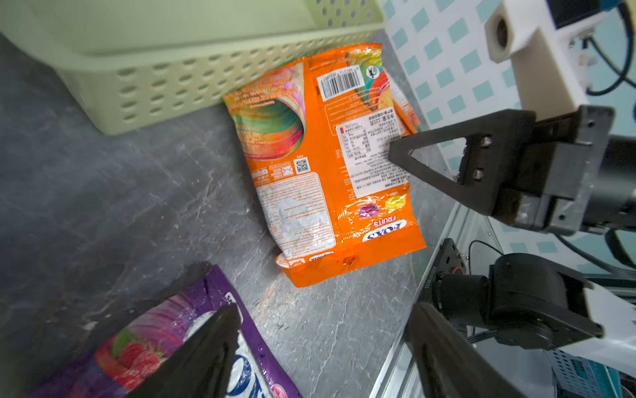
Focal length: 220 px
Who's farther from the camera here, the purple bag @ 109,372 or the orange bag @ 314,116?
The orange bag is farther.
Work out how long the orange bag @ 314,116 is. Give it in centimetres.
17.2 cm or so.
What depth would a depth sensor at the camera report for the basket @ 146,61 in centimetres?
Maybe 10.5 cm.
